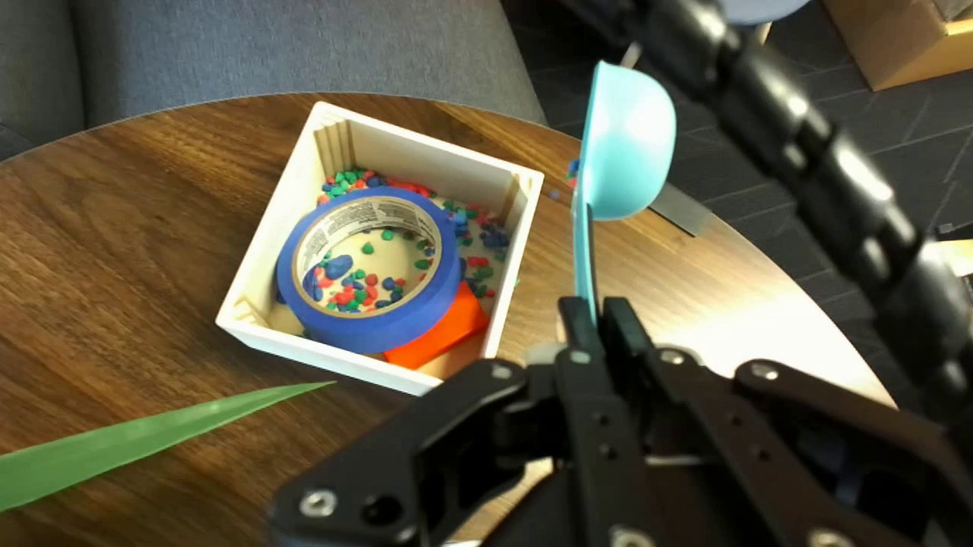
If a tool must reach the plant leaf from the side facing the blue tape roll, is that right or left, from the camera's view?

right

Is the blue tape roll the wrong answer to 'which is more to the left in this image, the blue tape roll or the plant leaf?'

yes

If an editor dragged the two together until they overlapped, respecting occlusion by depth, which of the blue tape roll or the plant leaf would get covered?

the blue tape roll

Which of the plant leaf or the blue tape roll could the wrist camera touch with a longer straight move?

the blue tape roll

